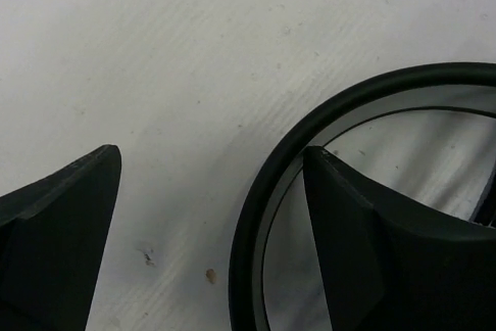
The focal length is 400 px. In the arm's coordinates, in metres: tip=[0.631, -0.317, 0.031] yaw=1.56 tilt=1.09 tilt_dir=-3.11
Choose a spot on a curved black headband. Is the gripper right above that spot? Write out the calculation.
Curved black headband: pixel (249, 237)
Going straight down, the gripper lands at: (213, 156)
Gap right in the image ≈ 0.015 m
Gap up in the image ≈ -0.030 m
Image right, in the arm's axes = (cos(yaw), sin(yaw)) = (cos(1.56), sin(1.56)) = (0.011, 1.000)
Image up, in the arm's axes = (-sin(yaw), cos(yaw)) = (-1.000, 0.011)
Move = gap right * image right + gap up * image up = 0.015 * (0.011, 1.000) + (-0.030) * (-1.000, 0.011) = (0.030, 0.015) m
Target = tip + move = (0.631, -0.317) + (0.030, 0.015) = (0.661, -0.302) m
Distance to move = sqrt(0.030^2 + 0.015^2) = 0.034 m
Lined up (within 0.02 m)? 0.034 >= 0.02, so no
